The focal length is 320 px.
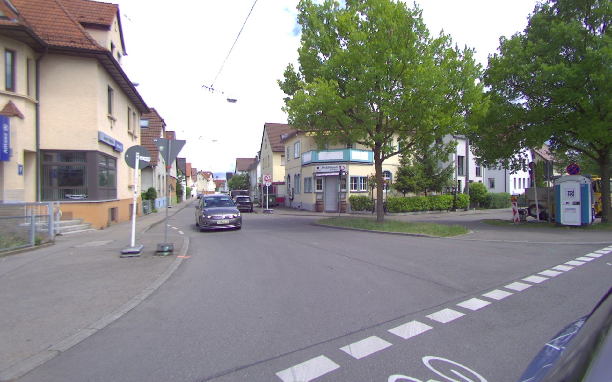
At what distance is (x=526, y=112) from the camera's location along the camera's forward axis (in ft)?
47.8

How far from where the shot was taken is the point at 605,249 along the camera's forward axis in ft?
25.8

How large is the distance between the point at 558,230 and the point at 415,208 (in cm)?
1352

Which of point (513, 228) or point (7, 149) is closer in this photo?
point (7, 149)

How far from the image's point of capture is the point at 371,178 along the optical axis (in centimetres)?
2486

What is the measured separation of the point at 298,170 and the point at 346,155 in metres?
6.37

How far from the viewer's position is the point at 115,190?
672 inches

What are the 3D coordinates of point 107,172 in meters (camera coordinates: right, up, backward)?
(-9.63, 0.73, -15.64)

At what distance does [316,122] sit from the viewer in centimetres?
1331

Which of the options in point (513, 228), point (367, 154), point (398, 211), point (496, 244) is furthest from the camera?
point (367, 154)

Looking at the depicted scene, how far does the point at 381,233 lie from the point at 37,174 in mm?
14253

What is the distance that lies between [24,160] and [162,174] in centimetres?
2154

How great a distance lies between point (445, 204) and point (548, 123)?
14721 millimetres

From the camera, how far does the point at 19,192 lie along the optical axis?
1201cm

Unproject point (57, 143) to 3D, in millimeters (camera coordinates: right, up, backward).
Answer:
(-10450, 1825, -13554)

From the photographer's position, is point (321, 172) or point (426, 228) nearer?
point (426, 228)

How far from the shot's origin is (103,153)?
1491cm

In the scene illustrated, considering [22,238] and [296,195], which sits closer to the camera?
[22,238]

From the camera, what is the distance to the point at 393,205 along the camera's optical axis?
24.4 metres

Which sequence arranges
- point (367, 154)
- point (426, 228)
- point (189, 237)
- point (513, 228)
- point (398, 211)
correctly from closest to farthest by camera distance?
point (189, 237)
point (426, 228)
point (513, 228)
point (398, 211)
point (367, 154)

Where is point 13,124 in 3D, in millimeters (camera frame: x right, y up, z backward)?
(-10817, 2255, -11863)

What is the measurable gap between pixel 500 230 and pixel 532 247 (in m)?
4.24

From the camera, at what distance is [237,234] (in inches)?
478
